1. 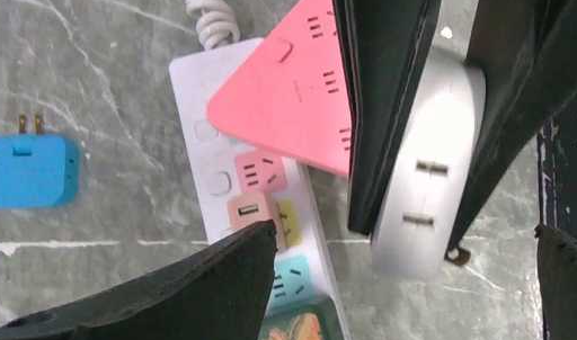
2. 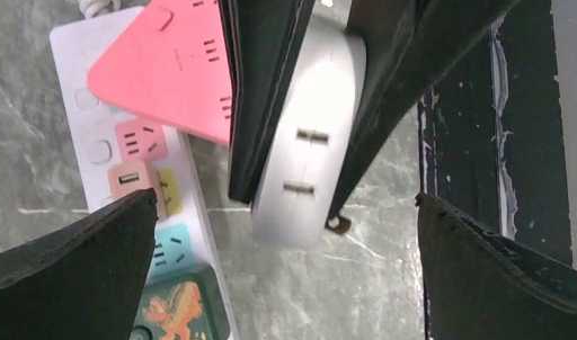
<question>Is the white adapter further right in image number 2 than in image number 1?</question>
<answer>no</answer>
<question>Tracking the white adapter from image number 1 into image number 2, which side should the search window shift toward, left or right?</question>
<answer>left</answer>
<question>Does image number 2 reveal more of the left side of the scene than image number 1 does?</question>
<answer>no</answer>
